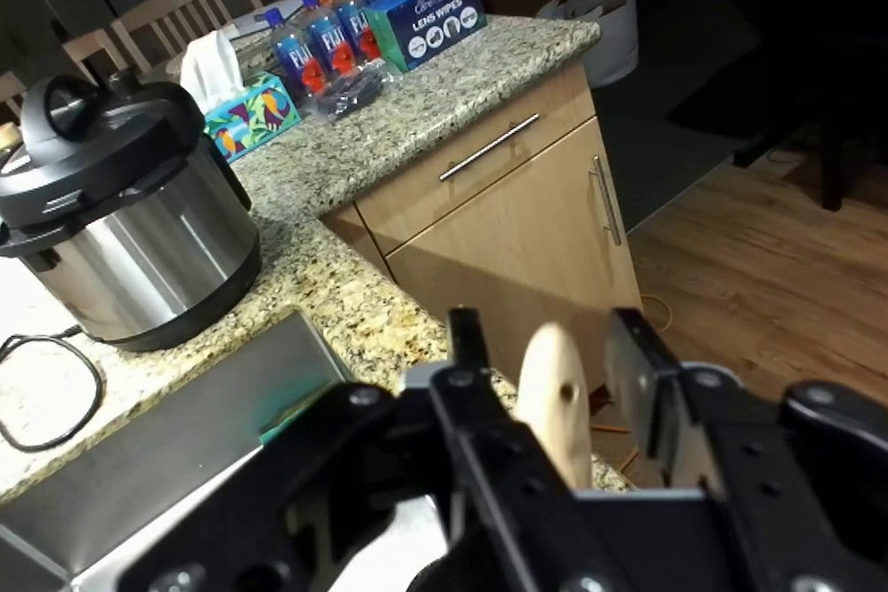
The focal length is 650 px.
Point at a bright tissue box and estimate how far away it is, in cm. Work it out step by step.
Pixel: (258, 116)
Endpoints: (238, 97), (265, 142)
Apparent span = sqrt((265 - 238)^2 + (142 - 97)^2) = 52 px
True span: about 8.9 cm
Depth = focal length * true span / apparent span = 650 * 8.9 / 52 = 111.2 cm
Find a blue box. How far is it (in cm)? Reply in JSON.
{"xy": [432, 13], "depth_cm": 116.9}
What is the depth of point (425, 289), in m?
1.123
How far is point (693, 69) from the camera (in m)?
2.477
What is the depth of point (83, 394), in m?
0.745
